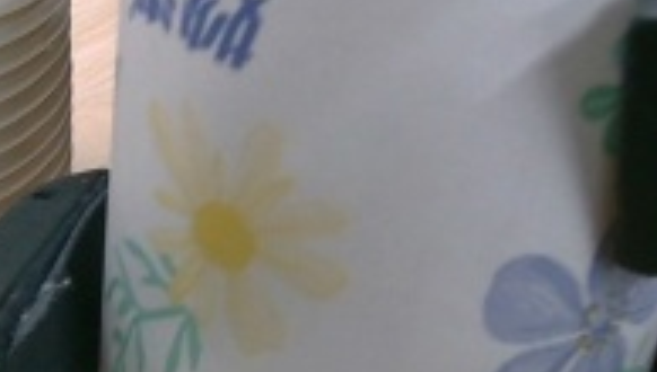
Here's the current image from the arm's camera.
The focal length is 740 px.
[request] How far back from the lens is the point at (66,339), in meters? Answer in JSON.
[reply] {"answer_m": 0.065}
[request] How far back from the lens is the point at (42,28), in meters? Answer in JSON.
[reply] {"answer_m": 0.122}
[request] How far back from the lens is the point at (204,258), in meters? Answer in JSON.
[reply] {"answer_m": 0.052}
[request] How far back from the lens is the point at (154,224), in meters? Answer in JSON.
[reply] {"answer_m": 0.054}
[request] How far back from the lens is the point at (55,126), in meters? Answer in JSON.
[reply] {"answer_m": 0.139}
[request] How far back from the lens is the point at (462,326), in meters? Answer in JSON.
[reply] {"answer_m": 0.050}
